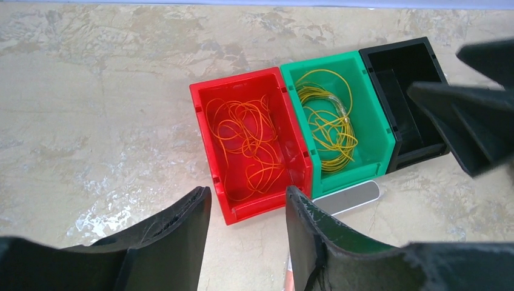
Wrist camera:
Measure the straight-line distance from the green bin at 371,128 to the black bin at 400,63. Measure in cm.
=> The segment joining the green bin at 371,128 and the black bin at 400,63 has a length of 15.9 centimeters.
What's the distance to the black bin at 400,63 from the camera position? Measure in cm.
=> The range from the camera to the black bin at 400,63 is 44.1 centimeters.
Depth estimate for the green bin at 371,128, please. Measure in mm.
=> In this image, the depth of the green bin at 371,128 is roughly 370 millimeters.
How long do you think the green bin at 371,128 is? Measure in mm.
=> From one end to the other, the green bin at 371,128 is roughly 182 millimeters.
